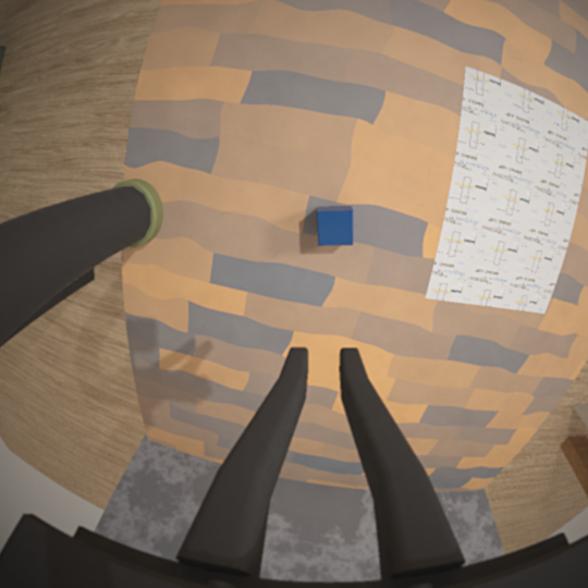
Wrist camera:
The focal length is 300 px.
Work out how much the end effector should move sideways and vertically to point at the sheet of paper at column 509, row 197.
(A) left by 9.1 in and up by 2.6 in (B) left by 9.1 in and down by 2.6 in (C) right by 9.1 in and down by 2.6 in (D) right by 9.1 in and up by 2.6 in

D

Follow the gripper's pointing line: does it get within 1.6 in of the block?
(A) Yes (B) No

A

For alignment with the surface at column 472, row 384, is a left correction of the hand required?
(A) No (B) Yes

A

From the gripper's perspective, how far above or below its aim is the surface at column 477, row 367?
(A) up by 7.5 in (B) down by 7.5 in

B

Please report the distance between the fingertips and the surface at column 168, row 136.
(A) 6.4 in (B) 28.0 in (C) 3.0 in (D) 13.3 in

D

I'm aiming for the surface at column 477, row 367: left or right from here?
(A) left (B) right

B

